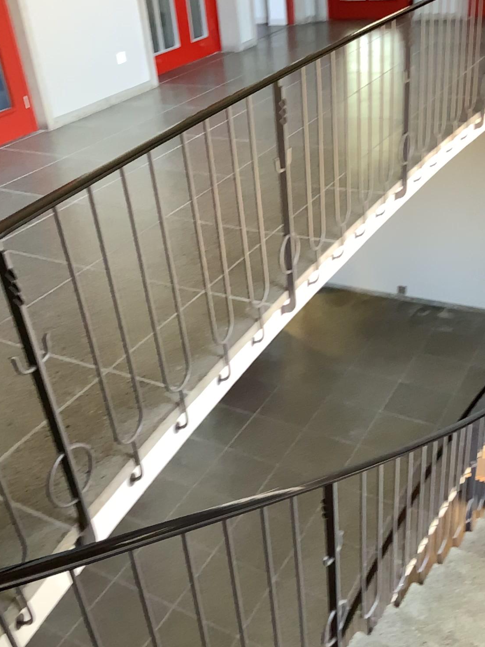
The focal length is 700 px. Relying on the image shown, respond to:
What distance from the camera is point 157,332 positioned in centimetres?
286

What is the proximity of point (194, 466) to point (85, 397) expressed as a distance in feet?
1.60

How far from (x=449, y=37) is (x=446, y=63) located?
142 mm

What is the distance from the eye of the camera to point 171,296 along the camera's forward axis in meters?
2.60

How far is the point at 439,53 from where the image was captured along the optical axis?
4049 mm

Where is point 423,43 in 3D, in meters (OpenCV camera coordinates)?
(1.01, -1.56, 3.93)

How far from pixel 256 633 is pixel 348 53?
257cm

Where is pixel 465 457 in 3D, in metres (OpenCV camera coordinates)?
(1.25, 0.75, 3.87)

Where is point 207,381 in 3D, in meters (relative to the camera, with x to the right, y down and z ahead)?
(-0.14, 0.22, 2.69)

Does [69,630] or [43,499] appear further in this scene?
[43,499]

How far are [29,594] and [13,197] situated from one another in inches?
122

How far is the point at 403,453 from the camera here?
9.11 feet

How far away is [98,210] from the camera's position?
404cm

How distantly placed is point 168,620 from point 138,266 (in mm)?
1282

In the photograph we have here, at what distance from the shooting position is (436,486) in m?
3.35

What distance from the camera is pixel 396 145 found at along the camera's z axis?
3.93 metres

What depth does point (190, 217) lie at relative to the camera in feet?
8.89

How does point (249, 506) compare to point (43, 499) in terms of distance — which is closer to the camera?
point (249, 506)

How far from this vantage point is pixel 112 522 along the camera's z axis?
2187 millimetres

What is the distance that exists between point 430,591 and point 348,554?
1.02 m
